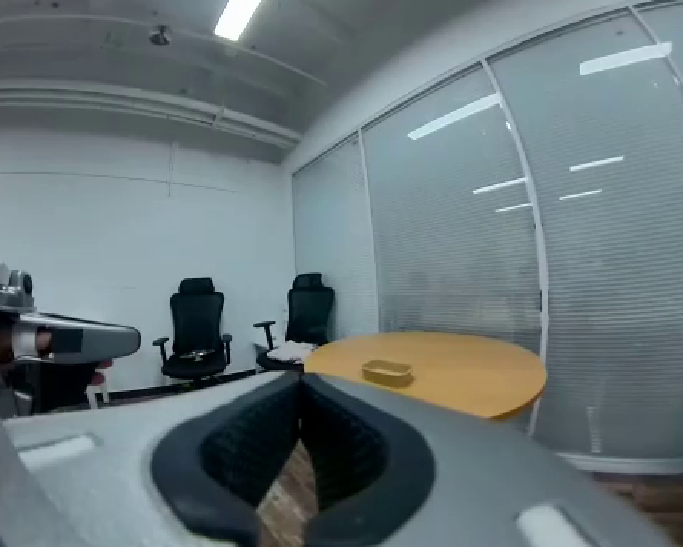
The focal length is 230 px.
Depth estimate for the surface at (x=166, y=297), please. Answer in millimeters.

1875 millimeters

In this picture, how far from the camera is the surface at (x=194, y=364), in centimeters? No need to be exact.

160 centimeters

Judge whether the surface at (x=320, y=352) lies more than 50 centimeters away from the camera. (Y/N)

Y

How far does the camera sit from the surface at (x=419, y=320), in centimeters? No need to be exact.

159 centimeters

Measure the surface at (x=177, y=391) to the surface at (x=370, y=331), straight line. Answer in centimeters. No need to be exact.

196 centimeters

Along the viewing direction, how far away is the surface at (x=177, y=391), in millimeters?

1829 millimeters

